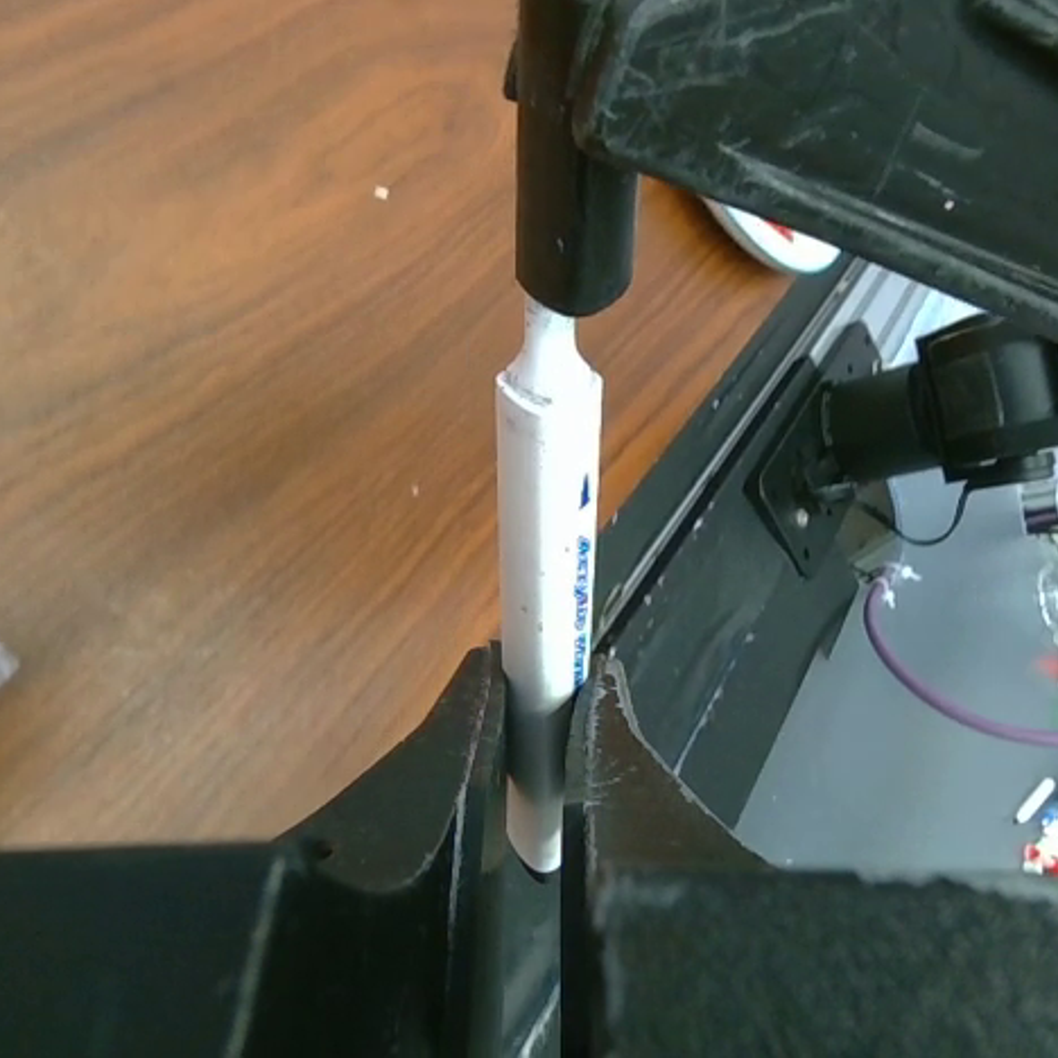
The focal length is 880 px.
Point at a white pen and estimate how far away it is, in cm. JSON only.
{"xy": [550, 392], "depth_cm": 10.1}
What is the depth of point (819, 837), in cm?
46.1
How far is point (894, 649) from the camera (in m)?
0.557
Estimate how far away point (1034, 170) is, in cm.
8.9
